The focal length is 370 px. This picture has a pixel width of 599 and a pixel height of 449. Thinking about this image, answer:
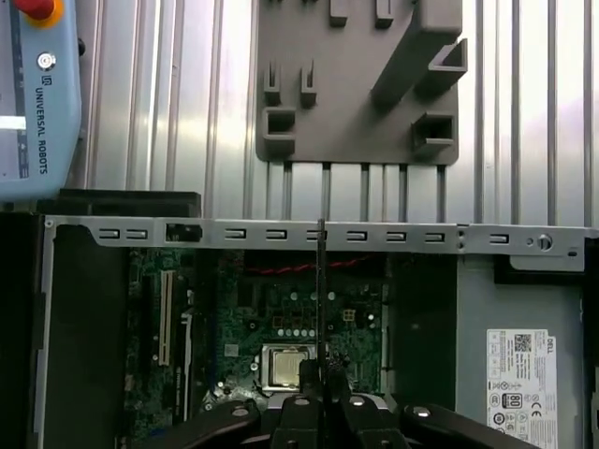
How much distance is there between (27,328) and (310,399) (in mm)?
174

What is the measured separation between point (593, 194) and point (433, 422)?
1.320 ft

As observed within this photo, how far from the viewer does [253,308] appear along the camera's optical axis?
1.171ft

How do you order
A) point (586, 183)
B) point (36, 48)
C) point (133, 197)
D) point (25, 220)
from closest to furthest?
point (25, 220) < point (133, 197) < point (36, 48) < point (586, 183)

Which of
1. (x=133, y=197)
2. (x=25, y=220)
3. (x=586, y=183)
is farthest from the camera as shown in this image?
(x=586, y=183)

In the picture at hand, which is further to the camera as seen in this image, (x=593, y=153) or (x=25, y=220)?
(x=593, y=153)

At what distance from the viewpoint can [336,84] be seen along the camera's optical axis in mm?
376

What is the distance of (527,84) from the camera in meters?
0.388

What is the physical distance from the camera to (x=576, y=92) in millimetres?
388

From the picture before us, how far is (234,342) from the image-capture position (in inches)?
14.00

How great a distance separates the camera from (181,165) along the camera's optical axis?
37.1 cm

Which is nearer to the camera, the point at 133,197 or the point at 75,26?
the point at 133,197

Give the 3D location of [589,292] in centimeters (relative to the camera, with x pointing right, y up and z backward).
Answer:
(17.1, -3.7, -21.5)

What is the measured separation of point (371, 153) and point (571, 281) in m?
0.212

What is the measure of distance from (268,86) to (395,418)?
315mm

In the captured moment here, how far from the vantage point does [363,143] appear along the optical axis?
0.375 metres

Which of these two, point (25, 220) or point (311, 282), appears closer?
point (25, 220)

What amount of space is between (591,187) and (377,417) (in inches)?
16.29

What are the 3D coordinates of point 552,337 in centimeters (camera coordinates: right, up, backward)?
(15.2, -6.4, -21.9)

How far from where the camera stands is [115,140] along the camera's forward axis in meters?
0.370

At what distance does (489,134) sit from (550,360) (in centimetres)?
24.7

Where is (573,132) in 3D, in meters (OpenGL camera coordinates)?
(0.290, 0.102, -0.386)

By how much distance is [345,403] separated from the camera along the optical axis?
0.108 meters
